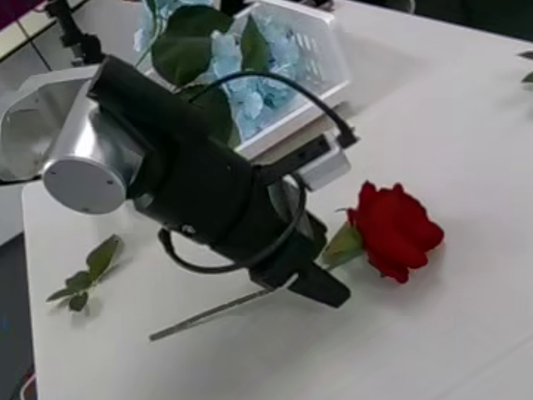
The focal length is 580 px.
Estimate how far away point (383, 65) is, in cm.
84.3
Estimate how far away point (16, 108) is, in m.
0.492
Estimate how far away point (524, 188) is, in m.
0.541
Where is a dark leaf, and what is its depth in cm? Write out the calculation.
Position in the image: (254, 49)
Edge pixels: (255, 21), (255, 70)
Span in pixels = 70 - 21 = 49 px
True span ≈ 7.1 cm
Depth = focal length * true span / span in pixels = 580 * 7.1 / 49 = 84.0 cm
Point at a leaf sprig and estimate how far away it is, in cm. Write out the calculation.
Position in the image: (77, 291)
Edge pixels: (66, 304), (122, 244)
Span in pixels = sqrt((122 - 66)^2 + (304 - 244)^2) = 82 px
True span ≈ 11.3 cm
Depth = focal length * true span / span in pixels = 580 * 11.3 / 82 = 79.9 cm
